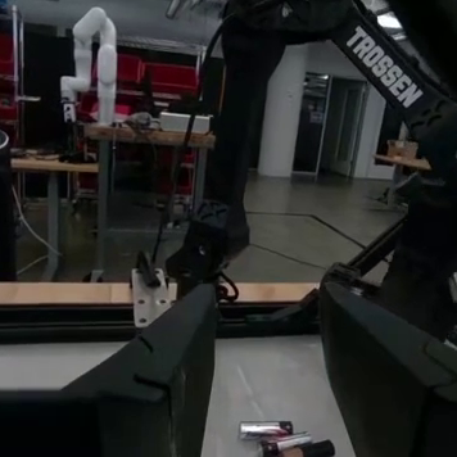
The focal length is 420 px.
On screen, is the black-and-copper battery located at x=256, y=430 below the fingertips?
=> yes
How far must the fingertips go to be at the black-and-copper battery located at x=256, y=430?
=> 12.2 inches
